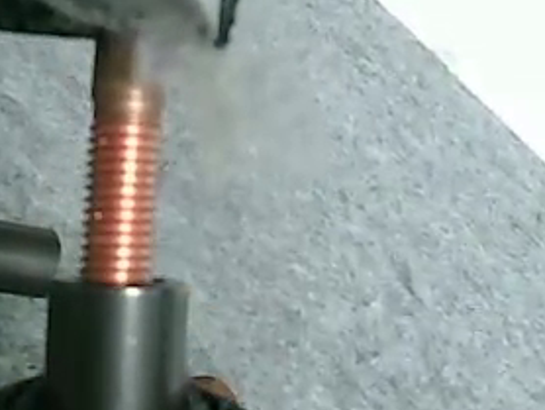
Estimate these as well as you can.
From the camera's point of view, which is nearer: the surface at (453,361) or the copper bolt @ (122,185)?
Answer:
the copper bolt @ (122,185)
Range to the surface at (118,263)?
Answer:
10.9 centimetres
Length of the straight line joining the surface at (246,277) and the copper bolt @ (122,185)?
Answer:
15.5 centimetres
Does the short black cylindrical sleeve @ (114,383) sit beyond the 21 centimetres mark from the camera? Answer yes or no.
Answer:
no
How long would a straight line from the surface at (453,361) to the short black cylindrical sleeve @ (114,383) be?
Answer:
20.4 centimetres
Compute the depth of the surface at (246,277) in camera coordinates.
Answer:
26.2 centimetres
how far between the surface at (481,346) and the surface at (396,285)
Answer:
3.6 centimetres
